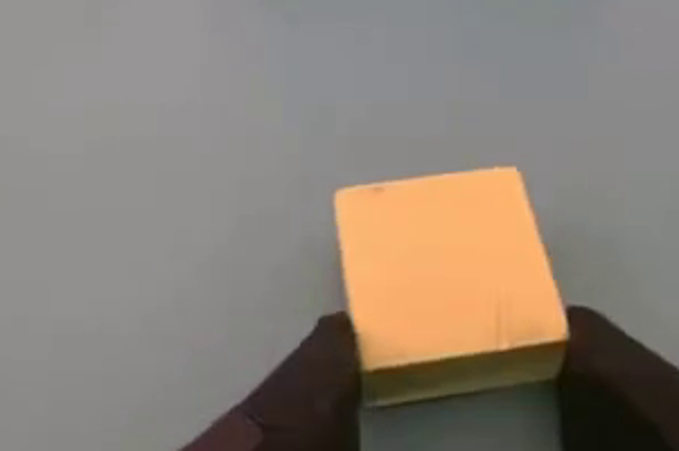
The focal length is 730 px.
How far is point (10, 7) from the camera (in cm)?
16.8
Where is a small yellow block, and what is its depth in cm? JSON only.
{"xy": [443, 283], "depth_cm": 10.4}
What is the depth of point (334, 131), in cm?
13.7
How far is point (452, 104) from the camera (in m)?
0.138
